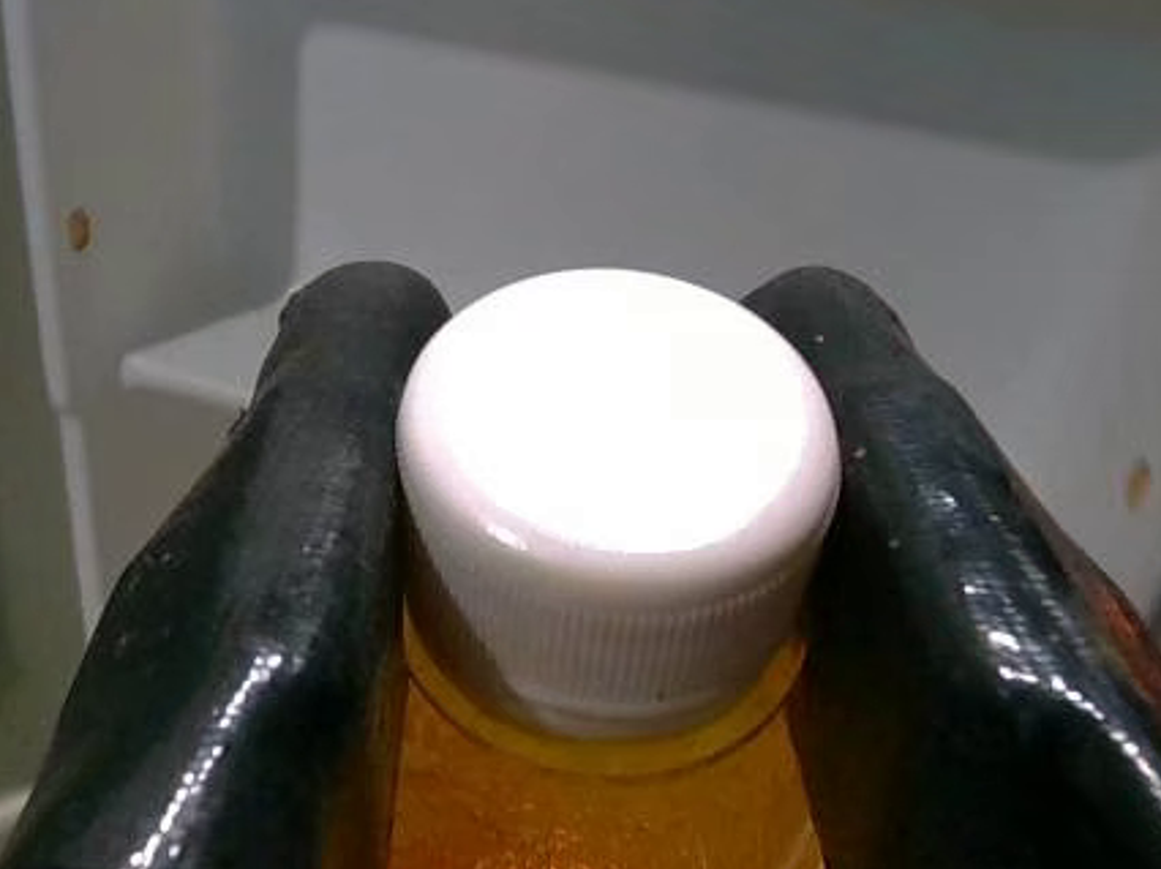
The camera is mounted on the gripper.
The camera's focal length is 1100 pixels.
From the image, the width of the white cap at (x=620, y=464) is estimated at 25 millimetres.
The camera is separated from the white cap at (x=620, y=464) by 65 millimetres.
